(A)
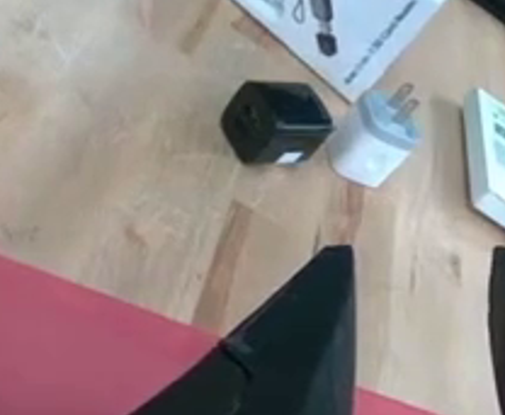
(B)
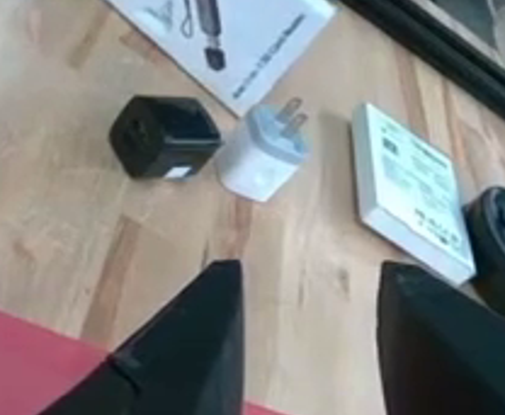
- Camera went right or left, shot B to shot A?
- left
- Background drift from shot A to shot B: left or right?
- left
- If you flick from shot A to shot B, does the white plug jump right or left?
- left
